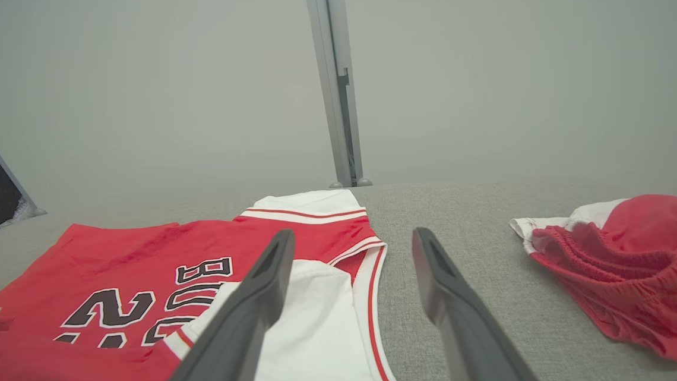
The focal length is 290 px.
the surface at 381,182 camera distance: 30.1 inches.
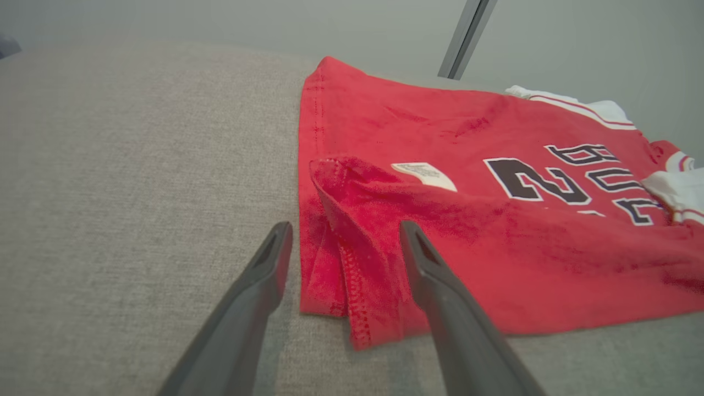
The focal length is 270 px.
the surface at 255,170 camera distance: 6.5 inches.
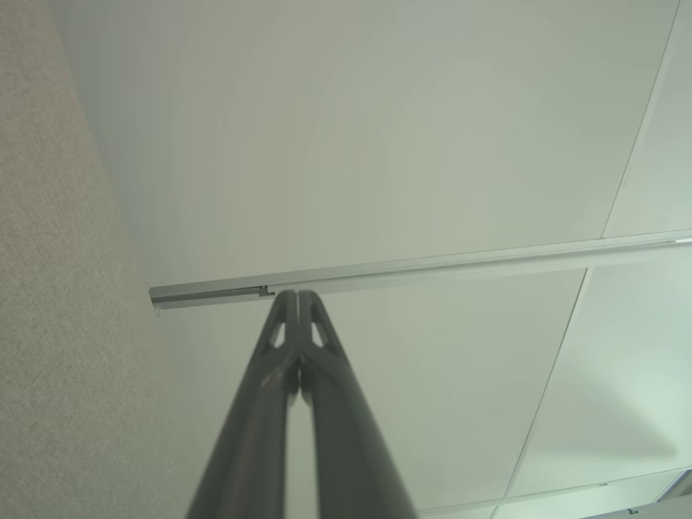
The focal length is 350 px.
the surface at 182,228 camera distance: 26.3 inches.
